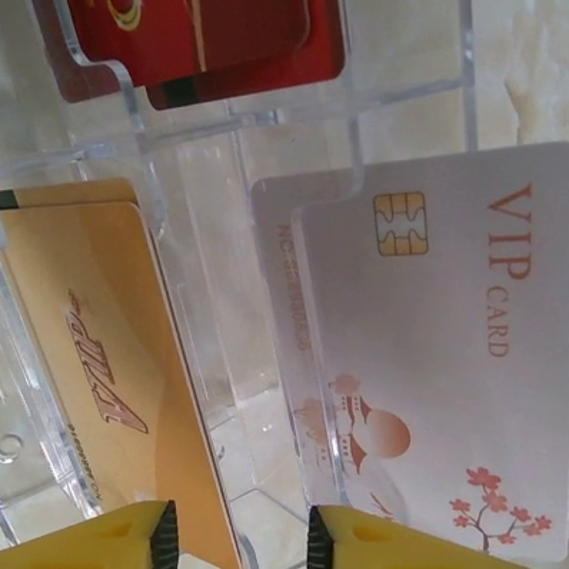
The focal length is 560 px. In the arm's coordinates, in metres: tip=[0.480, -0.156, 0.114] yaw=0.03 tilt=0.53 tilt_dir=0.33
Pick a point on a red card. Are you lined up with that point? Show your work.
Red card: pixel (316, 62)
Spot straight below the gripper: (192, 469)
Error right in the picture ≈ 0.031 m
Error up in the picture ≈ 0.077 m
Picture right, in the arm's axes = (cos(yaw), sin(yaw)) = (cos(0.03), sin(0.03)) = (1.000, 0.030)
Picture up, in the arm's axes = (-sin(yaw), cos(yaw)) = (-0.030, 1.000)
Move = error right × picture right + error up × picture up = 0.031 × (1.000, 0.030) + 0.077 × (-0.030, 1.000) = (0.029, 0.078) m
Target = tip + move = (0.480, -0.156) + (0.029, 0.078) = (0.509, -0.078) m
Distance to move = √(0.029² + 0.078²) = 0.083 m
Lined up (within 0.02 m)? 0.083 ≥ 0.02, so no
